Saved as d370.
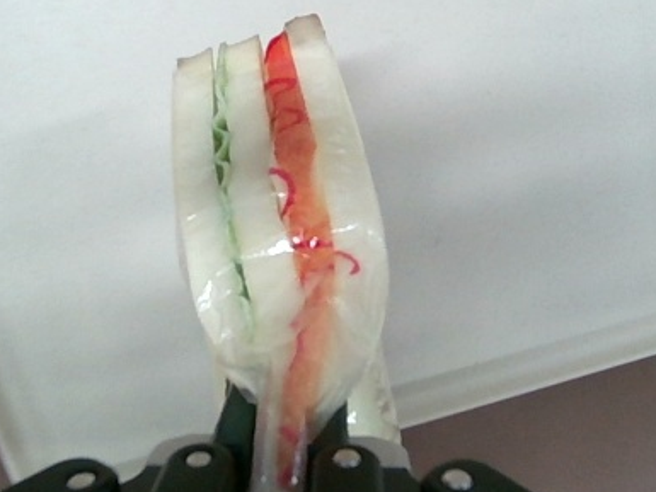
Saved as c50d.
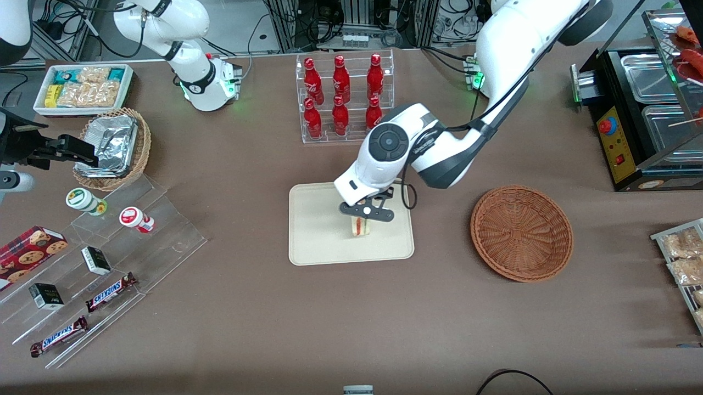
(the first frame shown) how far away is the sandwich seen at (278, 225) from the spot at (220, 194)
Roughly 18 millimeters.
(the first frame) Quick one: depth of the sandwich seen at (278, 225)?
The camera is 156 millimeters from the sandwich seen at (278, 225).
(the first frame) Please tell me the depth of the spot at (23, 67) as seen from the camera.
Looks like 281 millimeters.
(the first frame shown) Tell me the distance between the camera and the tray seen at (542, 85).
314 millimeters from the camera.
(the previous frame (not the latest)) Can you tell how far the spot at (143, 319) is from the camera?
The depth is 324 millimeters.
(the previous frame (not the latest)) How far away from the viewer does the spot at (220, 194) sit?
It's roughly 163 millimeters from the lens.
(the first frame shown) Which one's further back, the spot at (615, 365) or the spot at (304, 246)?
The farther one is the spot at (615, 365).
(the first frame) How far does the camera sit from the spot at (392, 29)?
I'd say 297 millimeters.
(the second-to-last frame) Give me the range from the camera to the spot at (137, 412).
Roughly 338 millimeters from the viewpoint.
